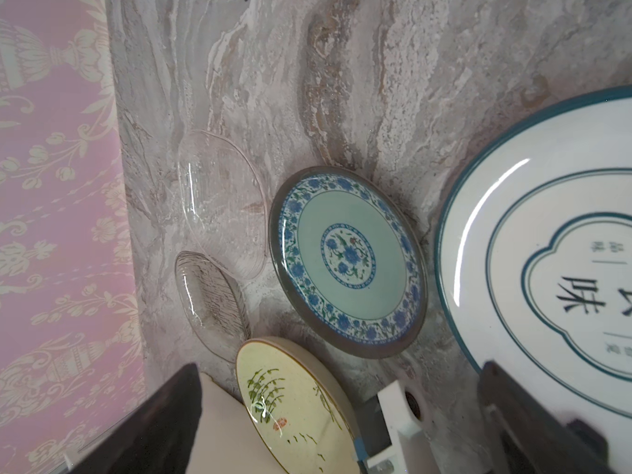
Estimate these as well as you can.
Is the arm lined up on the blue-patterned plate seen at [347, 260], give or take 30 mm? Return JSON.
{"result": false}

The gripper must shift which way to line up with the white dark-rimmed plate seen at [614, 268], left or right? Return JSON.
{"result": "right"}

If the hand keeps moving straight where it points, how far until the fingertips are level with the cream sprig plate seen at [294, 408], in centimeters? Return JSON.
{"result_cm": 17}

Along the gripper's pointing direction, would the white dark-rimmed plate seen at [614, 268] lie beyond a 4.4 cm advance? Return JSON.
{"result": true}

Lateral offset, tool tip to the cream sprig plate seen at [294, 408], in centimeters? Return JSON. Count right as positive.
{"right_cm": -5}

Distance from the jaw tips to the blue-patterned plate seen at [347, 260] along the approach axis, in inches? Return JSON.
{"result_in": 6}

